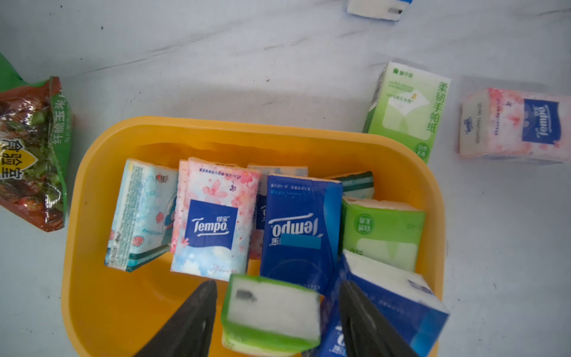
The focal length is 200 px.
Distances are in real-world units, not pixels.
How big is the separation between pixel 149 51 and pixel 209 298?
0.753ft

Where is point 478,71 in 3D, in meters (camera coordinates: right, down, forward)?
(0.192, -0.095, 0.192)

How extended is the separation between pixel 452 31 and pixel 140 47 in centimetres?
31.2

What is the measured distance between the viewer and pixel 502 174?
0.187 meters

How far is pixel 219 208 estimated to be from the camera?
0.135m

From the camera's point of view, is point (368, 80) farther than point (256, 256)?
Yes

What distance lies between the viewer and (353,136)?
0.132 metres

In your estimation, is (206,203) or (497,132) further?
(497,132)

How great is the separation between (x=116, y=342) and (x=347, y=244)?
18.0 centimetres

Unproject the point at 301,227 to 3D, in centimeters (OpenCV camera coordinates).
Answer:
(1.5, 3.0, 13.2)

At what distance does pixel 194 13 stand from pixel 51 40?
0.152m

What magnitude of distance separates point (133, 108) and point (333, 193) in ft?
0.685

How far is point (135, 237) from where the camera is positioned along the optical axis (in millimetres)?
142

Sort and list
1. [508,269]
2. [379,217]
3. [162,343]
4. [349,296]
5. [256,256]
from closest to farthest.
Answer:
[162,343], [349,296], [379,217], [256,256], [508,269]

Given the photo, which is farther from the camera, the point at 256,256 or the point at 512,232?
the point at 512,232

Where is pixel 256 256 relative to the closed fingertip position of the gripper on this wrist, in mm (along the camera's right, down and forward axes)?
(-17, 4, 54)

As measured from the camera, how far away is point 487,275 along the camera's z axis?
0.601 ft

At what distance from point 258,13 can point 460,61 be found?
20.3 centimetres

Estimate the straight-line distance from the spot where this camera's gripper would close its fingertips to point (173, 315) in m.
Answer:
0.045

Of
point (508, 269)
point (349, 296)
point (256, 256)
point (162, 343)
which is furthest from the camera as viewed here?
point (508, 269)

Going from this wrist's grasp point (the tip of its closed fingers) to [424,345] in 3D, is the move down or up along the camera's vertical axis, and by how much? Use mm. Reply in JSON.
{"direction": "down", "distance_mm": 28}

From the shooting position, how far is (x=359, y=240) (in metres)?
0.129

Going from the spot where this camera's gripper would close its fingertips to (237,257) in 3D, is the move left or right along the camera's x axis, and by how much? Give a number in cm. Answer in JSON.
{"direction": "left", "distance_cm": 2.8}

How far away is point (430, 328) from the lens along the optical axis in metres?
0.100

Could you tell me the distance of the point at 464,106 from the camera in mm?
187

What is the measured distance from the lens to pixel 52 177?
0.572ft

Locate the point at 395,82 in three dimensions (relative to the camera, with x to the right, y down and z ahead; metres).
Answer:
(0.098, -0.075, 0.167)
